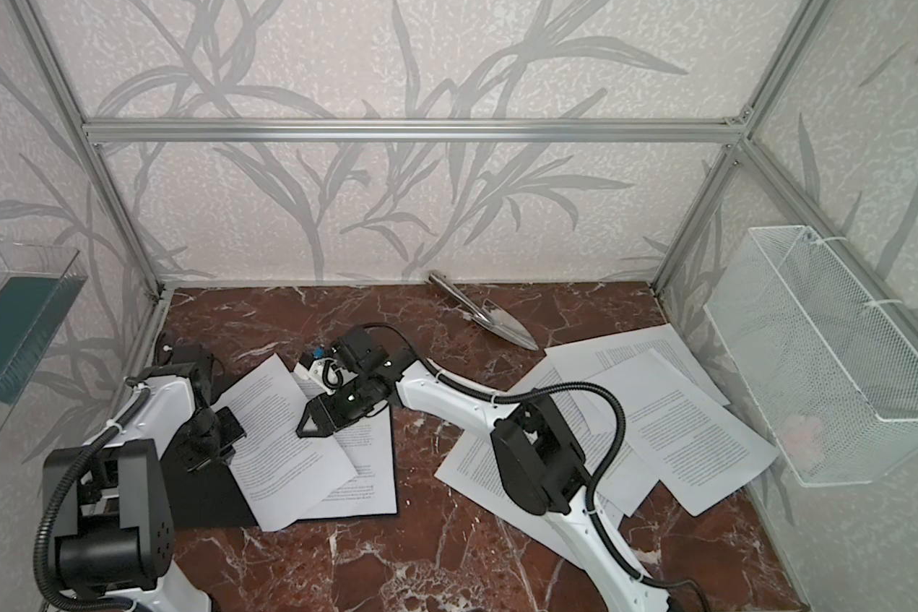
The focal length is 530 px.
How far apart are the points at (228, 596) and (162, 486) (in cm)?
41.5
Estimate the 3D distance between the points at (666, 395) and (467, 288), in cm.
46.7
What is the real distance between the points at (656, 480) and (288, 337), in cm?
75.9
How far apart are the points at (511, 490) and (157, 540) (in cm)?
39.9
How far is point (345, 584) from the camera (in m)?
0.830
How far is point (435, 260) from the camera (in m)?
1.235
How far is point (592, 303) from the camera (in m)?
1.216
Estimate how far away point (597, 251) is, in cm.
122.3
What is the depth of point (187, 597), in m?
0.610
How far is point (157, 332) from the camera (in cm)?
118.5
